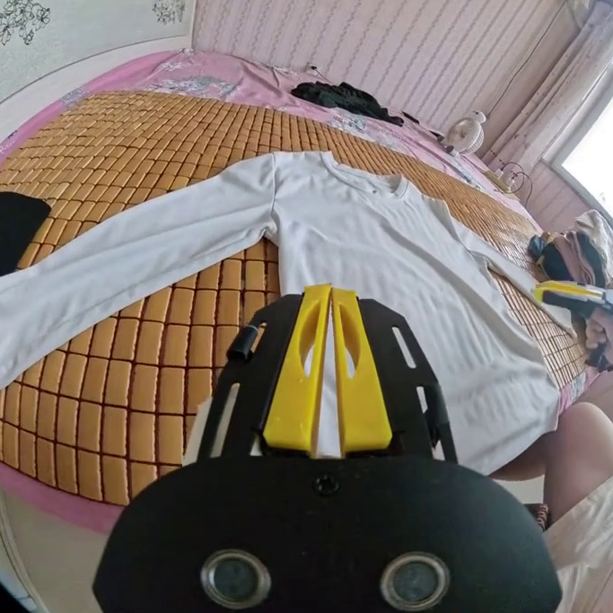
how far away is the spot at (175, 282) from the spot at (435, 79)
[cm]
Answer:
261.8
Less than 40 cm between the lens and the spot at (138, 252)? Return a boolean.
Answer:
true
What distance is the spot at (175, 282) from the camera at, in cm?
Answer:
29.5
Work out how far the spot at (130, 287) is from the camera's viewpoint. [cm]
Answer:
27.1
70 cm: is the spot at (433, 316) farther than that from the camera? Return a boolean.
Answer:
false
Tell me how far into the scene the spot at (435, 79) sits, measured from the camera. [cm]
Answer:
146.3
